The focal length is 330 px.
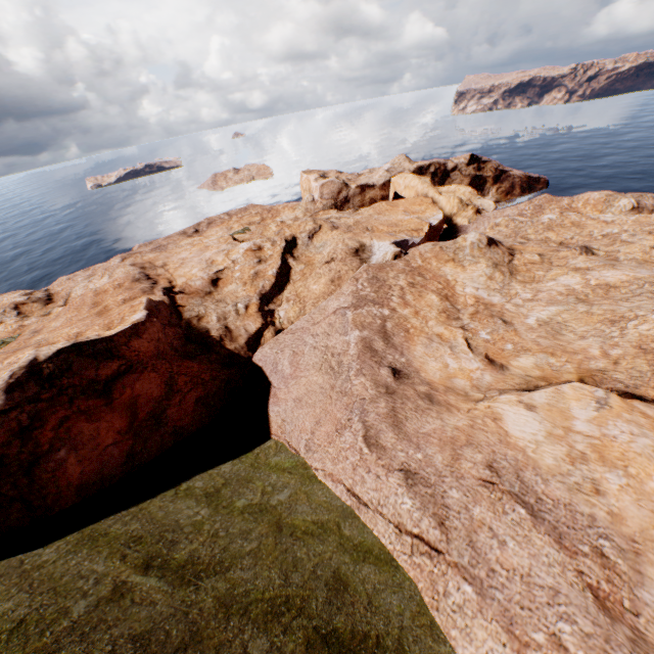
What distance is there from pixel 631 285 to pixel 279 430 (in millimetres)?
27069

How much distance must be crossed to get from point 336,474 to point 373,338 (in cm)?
948

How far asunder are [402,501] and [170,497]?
10482 millimetres

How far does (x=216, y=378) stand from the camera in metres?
23.9

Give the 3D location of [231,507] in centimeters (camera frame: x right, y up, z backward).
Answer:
(-429, -810, -1469)

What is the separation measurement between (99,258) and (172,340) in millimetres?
70599

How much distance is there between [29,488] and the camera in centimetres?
1321

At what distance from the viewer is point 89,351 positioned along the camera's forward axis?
17.3 m

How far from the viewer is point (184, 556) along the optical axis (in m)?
11.9

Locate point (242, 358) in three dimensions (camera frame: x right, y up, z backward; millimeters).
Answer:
(-7074, -2615, -27438)

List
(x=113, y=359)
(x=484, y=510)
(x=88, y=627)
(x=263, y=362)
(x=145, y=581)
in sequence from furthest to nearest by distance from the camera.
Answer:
(x=263, y=362) > (x=113, y=359) > (x=484, y=510) > (x=145, y=581) > (x=88, y=627)

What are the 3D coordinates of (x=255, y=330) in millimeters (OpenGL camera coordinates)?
(-6590, -332, -30344)

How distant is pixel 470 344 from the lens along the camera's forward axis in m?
22.4

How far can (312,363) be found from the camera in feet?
79.9

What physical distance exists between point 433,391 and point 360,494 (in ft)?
24.2

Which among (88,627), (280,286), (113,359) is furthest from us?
(280,286)

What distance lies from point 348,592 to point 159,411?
14.5 meters

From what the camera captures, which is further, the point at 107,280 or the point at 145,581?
the point at 107,280

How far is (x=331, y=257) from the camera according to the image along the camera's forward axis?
1387 inches

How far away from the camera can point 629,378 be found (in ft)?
58.8

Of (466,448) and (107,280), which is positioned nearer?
(466,448)

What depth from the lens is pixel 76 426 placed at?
1538 cm

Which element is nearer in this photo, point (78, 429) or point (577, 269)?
point (78, 429)
